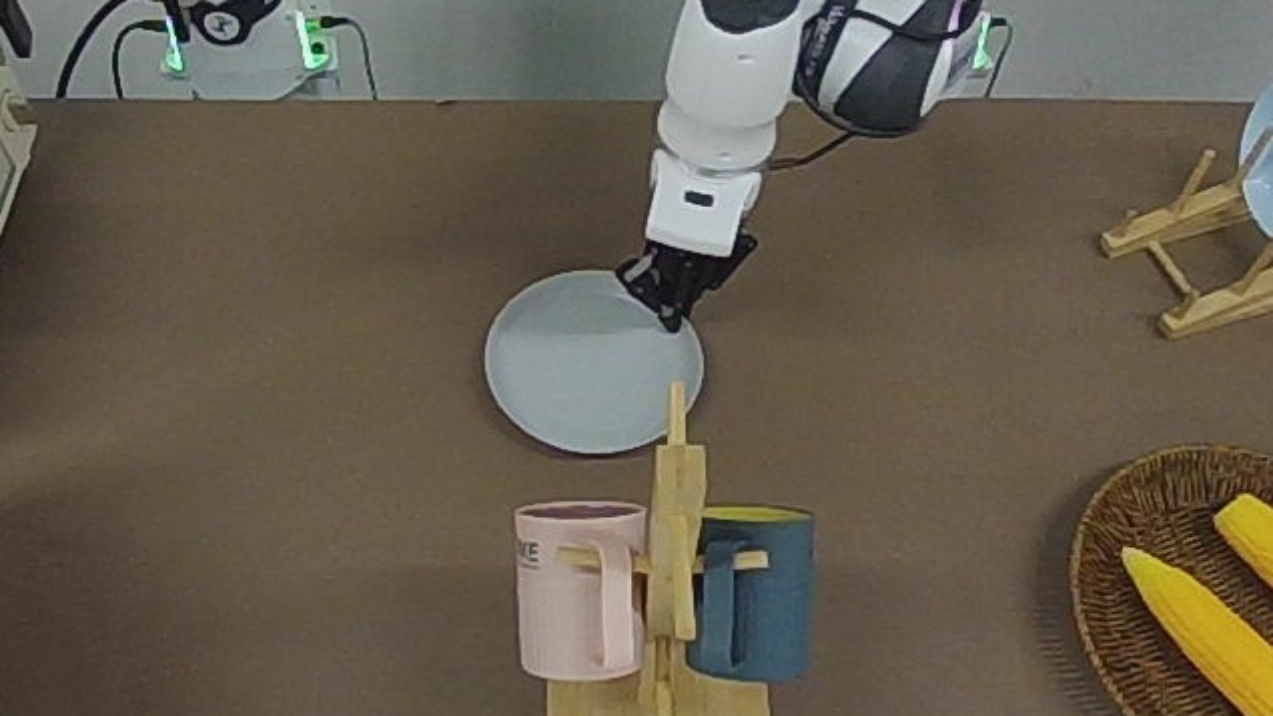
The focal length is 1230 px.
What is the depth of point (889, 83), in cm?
85.4
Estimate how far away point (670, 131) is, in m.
0.889
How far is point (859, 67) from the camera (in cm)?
86.2
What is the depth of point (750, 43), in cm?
80.4
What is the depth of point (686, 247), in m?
0.888
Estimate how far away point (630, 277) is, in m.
0.998
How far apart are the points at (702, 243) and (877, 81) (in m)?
0.166
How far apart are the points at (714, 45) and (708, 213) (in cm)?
12.9
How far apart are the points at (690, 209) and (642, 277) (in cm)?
12.6
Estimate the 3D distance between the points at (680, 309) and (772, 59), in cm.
30.7
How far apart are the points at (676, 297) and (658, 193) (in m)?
0.165
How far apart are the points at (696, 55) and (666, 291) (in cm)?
27.2
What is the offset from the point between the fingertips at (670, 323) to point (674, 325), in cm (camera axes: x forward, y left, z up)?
-1.5, -0.3, -0.2
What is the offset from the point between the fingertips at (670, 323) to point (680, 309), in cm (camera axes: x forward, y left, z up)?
-2.2, -0.7, 1.2
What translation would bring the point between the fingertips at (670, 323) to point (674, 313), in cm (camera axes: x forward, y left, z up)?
-3.1, -0.2, 0.9
